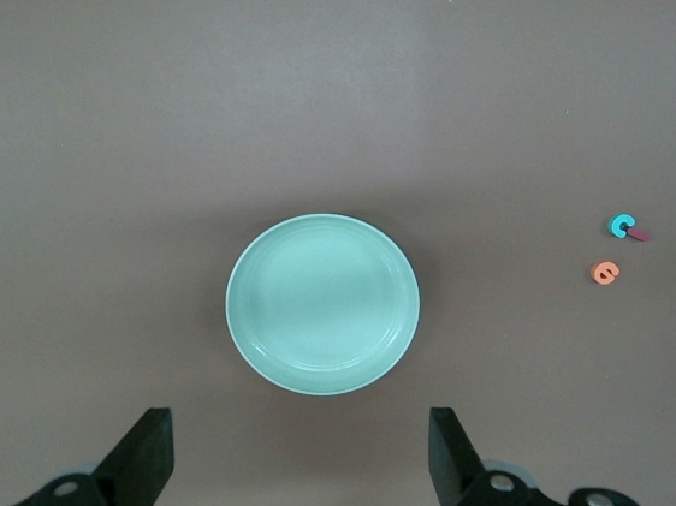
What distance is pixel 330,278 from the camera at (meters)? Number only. 0.489
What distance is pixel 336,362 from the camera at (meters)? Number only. 0.507
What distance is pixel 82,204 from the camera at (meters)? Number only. 0.463
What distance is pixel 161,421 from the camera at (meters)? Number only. 0.142
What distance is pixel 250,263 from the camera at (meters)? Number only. 0.473
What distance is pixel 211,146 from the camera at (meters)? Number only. 0.455
